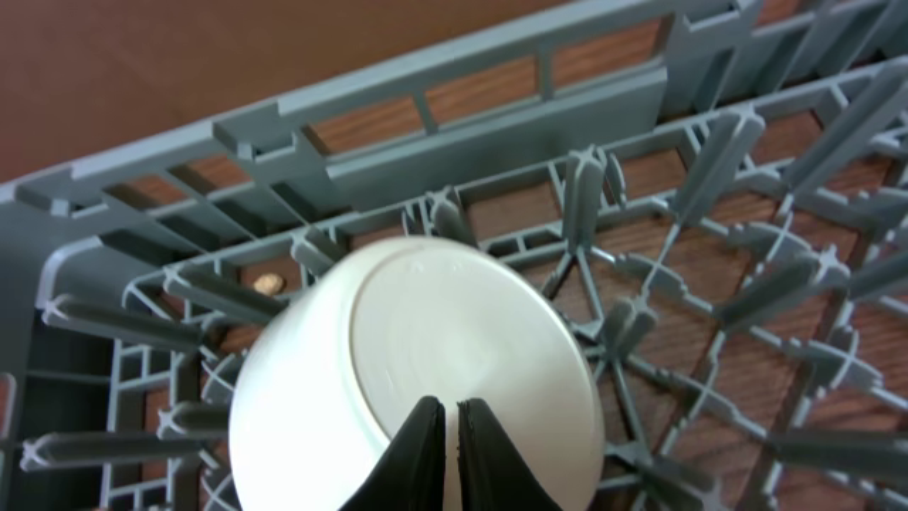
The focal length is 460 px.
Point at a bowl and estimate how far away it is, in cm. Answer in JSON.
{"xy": [405, 355], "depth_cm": 11.9}
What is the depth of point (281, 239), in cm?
25.4
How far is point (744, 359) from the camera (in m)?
0.20
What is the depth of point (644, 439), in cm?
18.8
